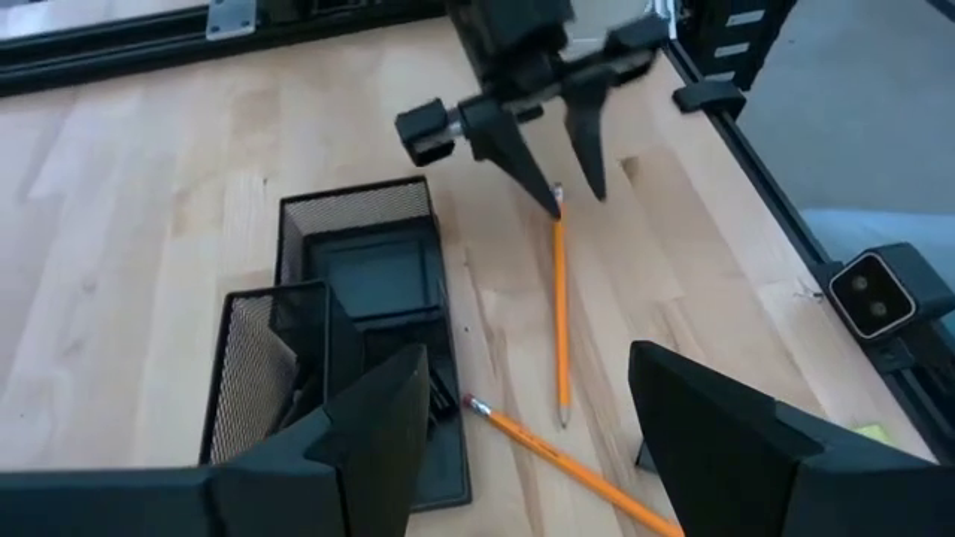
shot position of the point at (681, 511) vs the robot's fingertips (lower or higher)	lower
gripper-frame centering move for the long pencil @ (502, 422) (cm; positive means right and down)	[0.2, 12.8]
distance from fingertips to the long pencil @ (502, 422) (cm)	19.4
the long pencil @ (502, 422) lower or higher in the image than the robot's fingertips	lower
